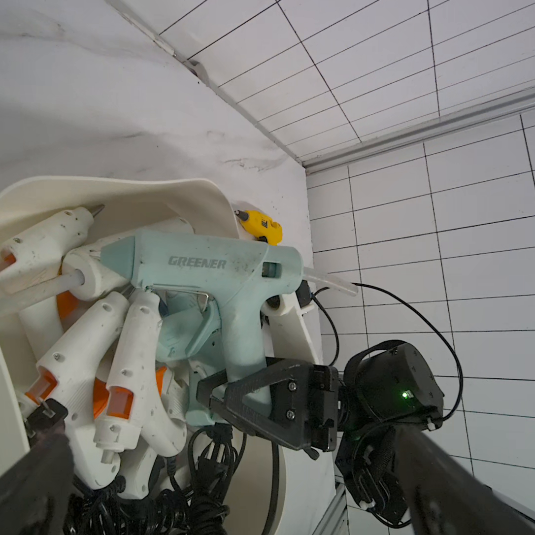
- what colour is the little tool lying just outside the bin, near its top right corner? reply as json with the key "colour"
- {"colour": "yellow"}
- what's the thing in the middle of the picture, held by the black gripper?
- a glue gun
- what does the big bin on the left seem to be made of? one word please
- plastic
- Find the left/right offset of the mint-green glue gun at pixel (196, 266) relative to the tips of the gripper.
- left by 1.7 cm
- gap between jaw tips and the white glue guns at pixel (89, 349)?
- 16.3 cm
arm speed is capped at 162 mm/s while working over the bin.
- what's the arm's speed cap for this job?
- the arm's speed is capped at 162 mm/s.
